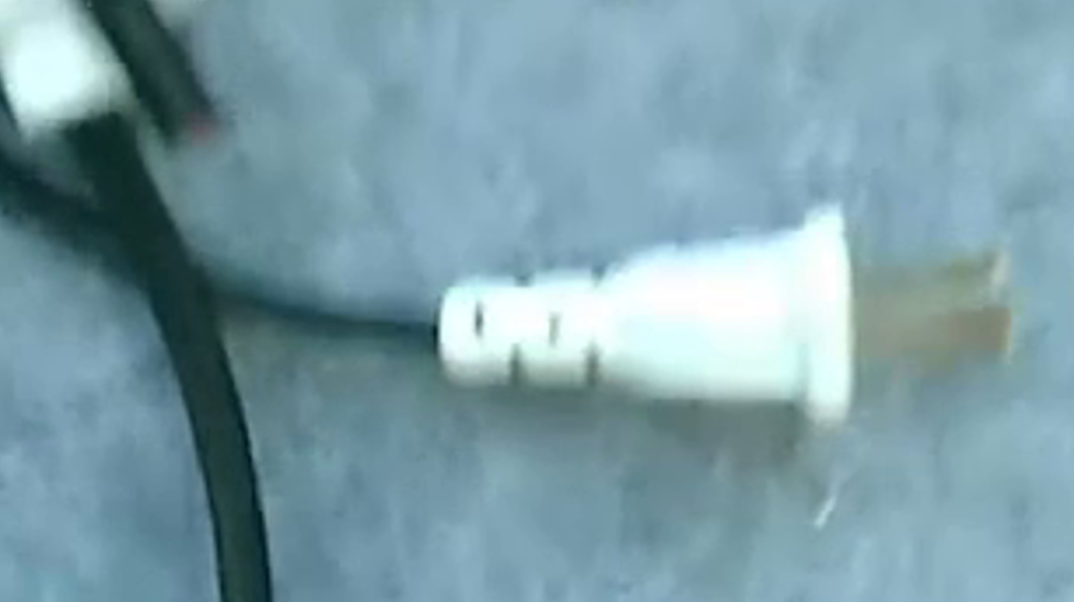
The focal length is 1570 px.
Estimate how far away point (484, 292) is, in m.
0.15
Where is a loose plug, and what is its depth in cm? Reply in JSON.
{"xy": [704, 320], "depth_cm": 14.7}
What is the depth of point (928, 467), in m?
0.17
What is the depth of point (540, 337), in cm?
15.2
